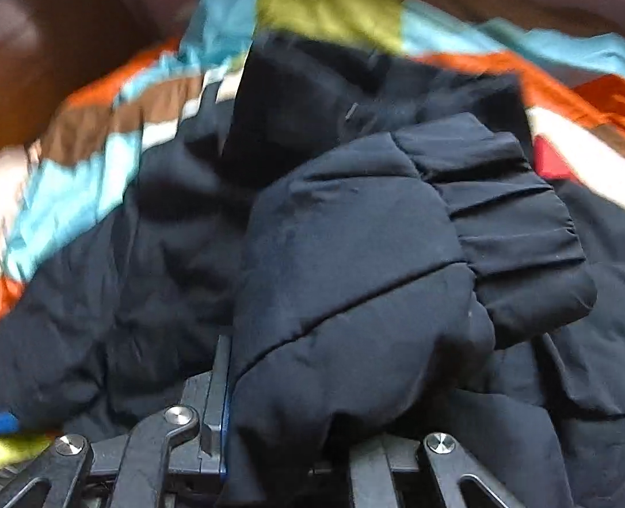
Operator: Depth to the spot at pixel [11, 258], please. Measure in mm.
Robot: 438 mm.
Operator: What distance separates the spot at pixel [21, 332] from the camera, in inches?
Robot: 12.4 in.
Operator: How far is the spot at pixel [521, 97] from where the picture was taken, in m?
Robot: 0.226 m.
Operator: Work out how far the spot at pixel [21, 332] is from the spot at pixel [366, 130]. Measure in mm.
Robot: 437 mm.
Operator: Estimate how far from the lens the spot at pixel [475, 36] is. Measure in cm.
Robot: 44.7 cm.
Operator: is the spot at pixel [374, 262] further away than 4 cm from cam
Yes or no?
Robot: Yes.
